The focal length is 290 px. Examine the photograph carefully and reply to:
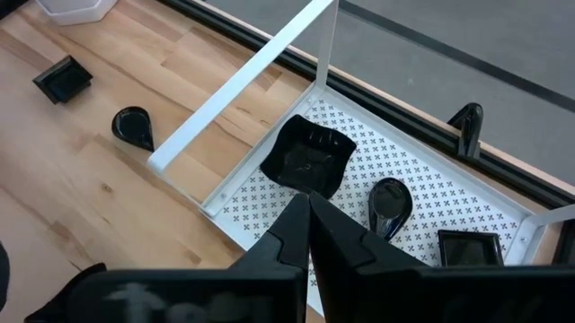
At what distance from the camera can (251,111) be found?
40.2 centimetres

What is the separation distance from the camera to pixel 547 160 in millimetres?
1286

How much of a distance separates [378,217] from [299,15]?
222mm

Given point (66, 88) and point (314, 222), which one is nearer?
point (314, 222)

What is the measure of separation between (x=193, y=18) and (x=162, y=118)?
0.187 meters

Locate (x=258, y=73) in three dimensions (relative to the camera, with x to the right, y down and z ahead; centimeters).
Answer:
(-2.2, -7.0, 23.6)

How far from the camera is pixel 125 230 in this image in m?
0.342

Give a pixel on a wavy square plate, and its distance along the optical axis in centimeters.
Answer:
(305, 160), 36.5 centimeters

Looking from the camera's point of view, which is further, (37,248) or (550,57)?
(550,57)

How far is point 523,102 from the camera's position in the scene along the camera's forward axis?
140.8 centimetres

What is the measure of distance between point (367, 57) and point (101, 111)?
138.7cm

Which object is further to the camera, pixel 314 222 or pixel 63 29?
pixel 63 29

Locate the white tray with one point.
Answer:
[422,183]

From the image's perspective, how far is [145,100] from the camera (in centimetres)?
41.3

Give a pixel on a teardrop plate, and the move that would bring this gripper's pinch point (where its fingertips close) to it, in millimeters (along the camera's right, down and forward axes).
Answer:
[391, 202], offset (110, 30, 227)

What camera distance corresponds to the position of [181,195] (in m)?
0.358

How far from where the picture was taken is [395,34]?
1587 millimetres

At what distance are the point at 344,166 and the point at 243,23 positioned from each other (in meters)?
0.279

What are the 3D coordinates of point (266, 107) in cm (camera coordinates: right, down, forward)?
(-2.7, -7.3, 40.3)

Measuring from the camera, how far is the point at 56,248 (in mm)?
335
